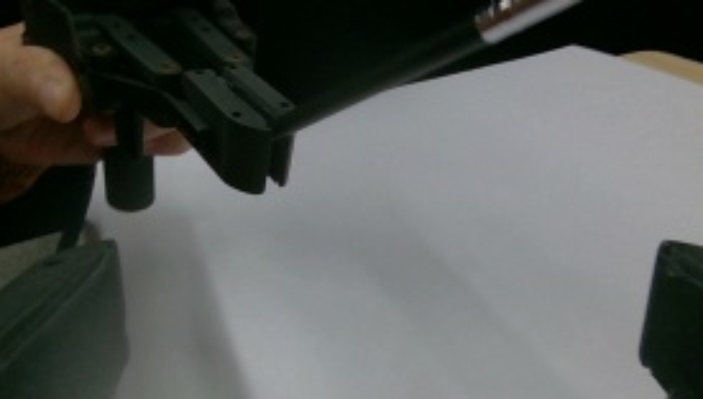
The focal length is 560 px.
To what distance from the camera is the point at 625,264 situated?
28.6 centimetres

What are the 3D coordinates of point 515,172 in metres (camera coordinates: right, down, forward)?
(0.110, -0.018, 0.379)

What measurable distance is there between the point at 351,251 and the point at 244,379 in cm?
10.2

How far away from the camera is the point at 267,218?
36.0cm

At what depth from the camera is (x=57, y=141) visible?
0.254m

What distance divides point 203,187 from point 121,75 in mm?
233

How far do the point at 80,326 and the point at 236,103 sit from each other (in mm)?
100

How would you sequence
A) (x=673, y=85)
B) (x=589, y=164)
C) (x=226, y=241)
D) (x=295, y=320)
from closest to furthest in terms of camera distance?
(x=295, y=320), (x=226, y=241), (x=589, y=164), (x=673, y=85)

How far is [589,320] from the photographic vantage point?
10.03 inches

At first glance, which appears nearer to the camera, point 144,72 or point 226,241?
point 144,72

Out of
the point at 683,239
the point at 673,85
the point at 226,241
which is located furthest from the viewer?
the point at 673,85

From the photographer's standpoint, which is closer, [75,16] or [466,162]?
[75,16]

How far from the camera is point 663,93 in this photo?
1.523 ft

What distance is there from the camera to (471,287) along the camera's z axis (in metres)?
0.282

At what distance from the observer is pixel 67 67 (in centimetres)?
19.1

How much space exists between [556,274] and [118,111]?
0.717ft

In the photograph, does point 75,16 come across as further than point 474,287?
No

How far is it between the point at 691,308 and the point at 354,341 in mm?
191

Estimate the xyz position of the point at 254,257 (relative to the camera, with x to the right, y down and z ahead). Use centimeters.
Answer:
(-5.7, 3.4, 32.3)

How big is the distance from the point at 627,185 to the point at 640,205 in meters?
0.023

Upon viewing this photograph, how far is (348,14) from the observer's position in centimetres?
98.8

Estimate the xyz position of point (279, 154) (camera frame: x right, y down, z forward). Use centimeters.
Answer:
(-2.1, -1.3, 16.2)

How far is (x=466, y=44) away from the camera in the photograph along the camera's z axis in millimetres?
103
